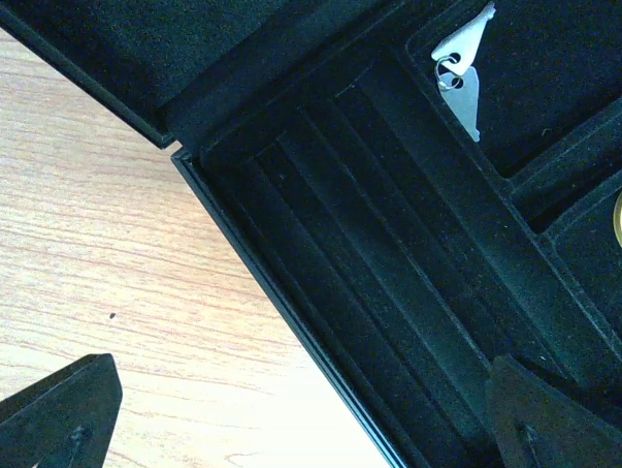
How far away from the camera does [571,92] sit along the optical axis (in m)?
0.174

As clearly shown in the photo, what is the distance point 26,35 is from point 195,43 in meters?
0.052

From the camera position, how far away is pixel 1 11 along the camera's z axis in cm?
9.0

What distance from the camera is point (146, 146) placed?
18.8 cm

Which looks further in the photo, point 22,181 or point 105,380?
point 22,181

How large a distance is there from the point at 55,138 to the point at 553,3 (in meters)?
0.234

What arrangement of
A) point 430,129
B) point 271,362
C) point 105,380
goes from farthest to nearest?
point 271,362, point 430,129, point 105,380

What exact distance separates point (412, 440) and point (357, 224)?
95 millimetres

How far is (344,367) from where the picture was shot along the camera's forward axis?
163 millimetres

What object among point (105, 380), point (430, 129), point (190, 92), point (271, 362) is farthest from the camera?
point (271, 362)

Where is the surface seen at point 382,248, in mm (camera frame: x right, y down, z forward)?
(31, 6, 174)

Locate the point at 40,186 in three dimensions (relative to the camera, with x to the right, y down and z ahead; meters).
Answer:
(-0.131, -0.023, 0.191)

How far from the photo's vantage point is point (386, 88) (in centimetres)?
17.0

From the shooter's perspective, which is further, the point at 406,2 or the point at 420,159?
the point at 420,159

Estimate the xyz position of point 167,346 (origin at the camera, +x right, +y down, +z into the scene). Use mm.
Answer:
(-68, 54, 190)

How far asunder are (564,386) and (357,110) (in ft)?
0.432

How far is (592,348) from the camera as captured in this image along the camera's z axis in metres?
0.163

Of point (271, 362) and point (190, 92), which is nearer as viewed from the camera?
point (190, 92)

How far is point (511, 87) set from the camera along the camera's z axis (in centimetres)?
17.6

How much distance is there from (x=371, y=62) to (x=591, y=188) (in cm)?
10.3

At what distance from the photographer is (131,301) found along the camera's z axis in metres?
0.190

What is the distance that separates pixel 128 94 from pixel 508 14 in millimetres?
160

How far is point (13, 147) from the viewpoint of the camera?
192 mm
